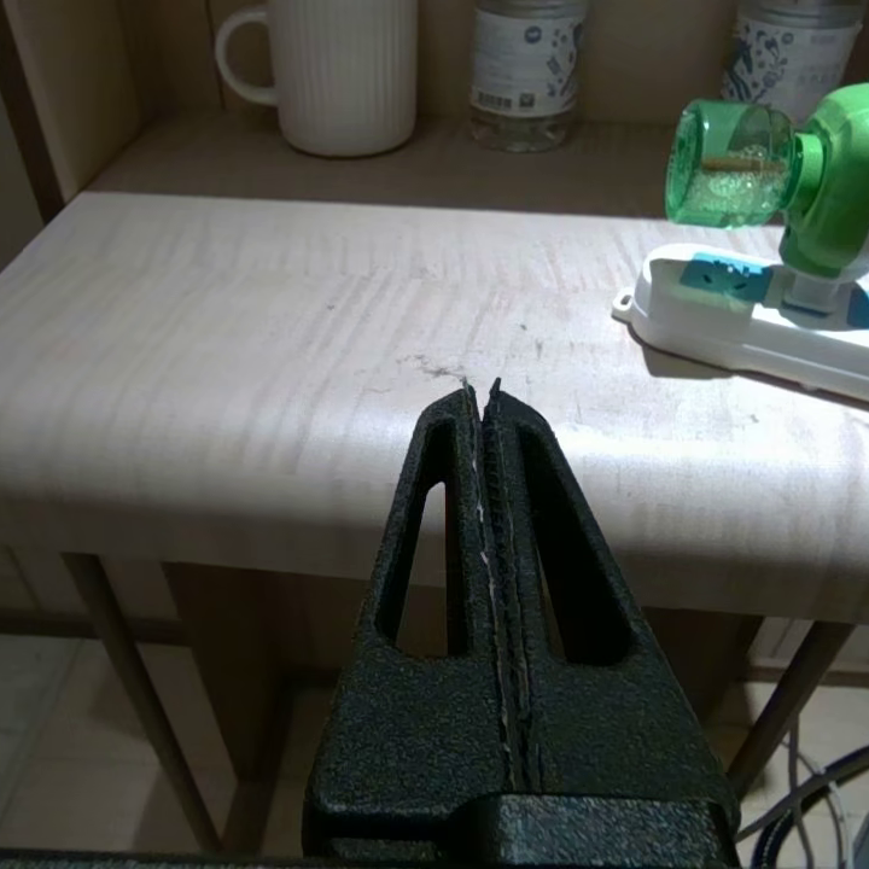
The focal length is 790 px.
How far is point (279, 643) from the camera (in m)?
0.994
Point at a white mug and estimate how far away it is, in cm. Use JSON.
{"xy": [342, 40], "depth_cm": 46.1}
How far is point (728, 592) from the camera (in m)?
0.312
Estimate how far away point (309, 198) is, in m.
0.461
